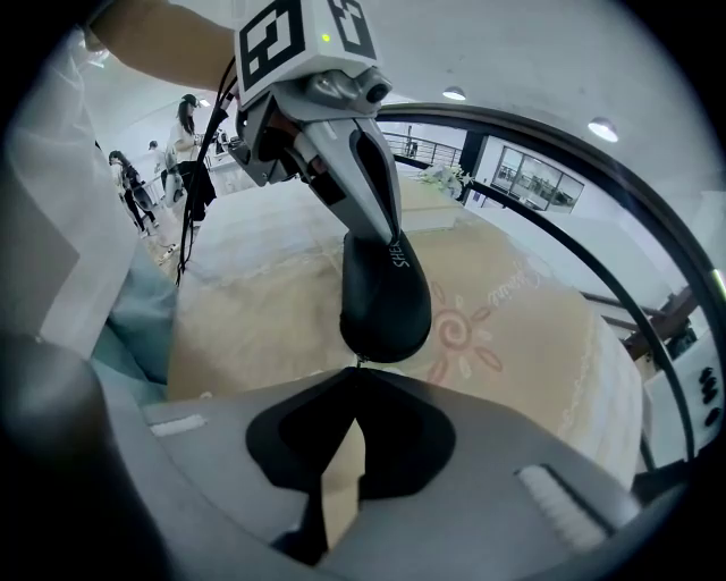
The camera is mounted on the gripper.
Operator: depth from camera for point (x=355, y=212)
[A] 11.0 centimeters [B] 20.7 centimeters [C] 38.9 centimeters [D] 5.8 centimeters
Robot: [A]
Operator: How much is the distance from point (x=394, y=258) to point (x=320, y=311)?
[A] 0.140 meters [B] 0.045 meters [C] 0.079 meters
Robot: [C]
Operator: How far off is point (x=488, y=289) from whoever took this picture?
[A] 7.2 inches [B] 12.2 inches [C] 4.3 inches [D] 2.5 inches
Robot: [A]
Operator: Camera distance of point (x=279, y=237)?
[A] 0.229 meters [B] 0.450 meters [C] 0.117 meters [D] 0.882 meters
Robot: [A]
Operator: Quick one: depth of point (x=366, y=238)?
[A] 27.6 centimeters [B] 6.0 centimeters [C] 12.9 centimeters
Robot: [C]
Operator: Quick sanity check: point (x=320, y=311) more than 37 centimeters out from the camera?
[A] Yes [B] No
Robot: [B]
